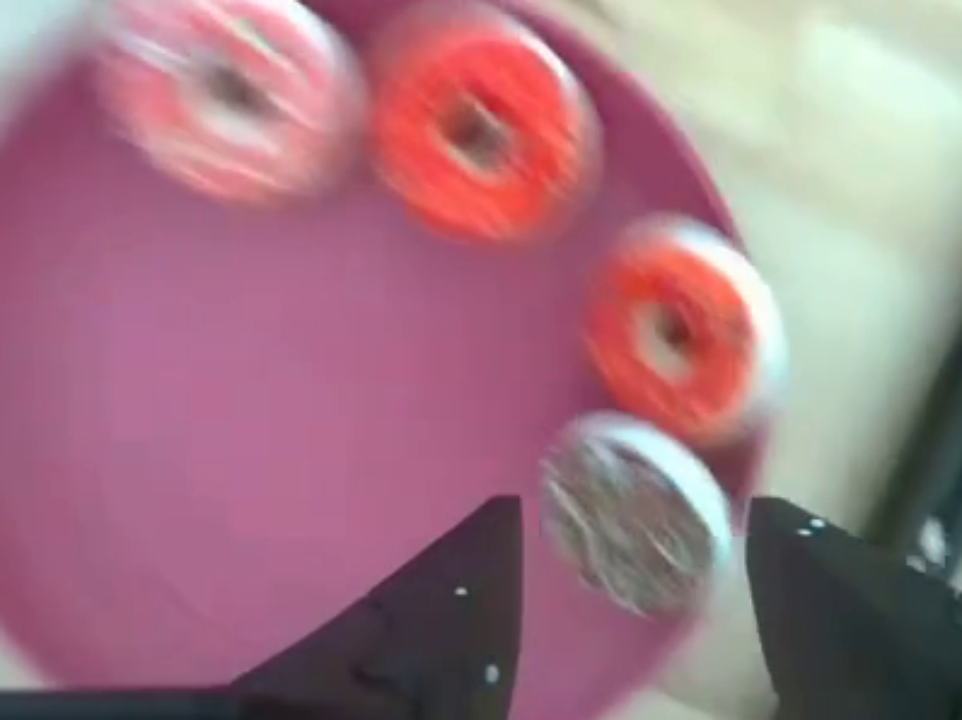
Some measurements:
If you cut the photo in half but wanted to keep the small donut seen at [634, 503], which half would you throw away, left or right?
left

If the image is given a quarter turn counterclockwise, would the orange donut seen at [484, 114] end up above or below the small donut seen at [634, 503]?
below

If the image were displayed upside down on a monitor, which of the small donut seen at [634, 503] or the orange donut seen at [484, 114] would a viewer see further down the screen?
the orange donut

